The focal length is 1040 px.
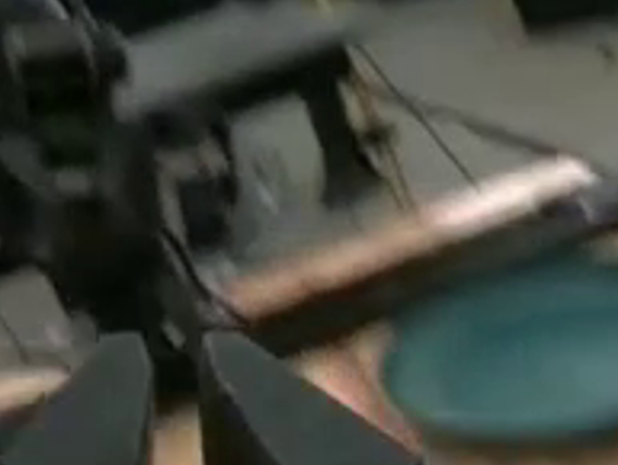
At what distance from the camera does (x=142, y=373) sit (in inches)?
3.65

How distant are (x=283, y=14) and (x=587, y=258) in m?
0.748

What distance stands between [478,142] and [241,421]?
3530mm

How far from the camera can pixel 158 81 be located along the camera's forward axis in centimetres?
123.4

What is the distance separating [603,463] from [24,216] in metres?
0.317

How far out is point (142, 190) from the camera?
1.928ft

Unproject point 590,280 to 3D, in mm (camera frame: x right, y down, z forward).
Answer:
(169, 29, 698)

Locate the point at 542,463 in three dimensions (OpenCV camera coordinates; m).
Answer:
(0.114, 0.117, 0.568)

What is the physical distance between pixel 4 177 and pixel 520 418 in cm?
30.8

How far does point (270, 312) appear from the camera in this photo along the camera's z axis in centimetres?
80.2

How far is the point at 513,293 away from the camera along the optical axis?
71.4cm

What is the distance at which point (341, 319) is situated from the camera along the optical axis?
763 mm

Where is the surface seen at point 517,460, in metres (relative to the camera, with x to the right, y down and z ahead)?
(0.103, 0.117, 0.577)

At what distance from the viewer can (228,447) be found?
0.318ft

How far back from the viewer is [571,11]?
14.595ft

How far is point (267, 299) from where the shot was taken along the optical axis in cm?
83.7
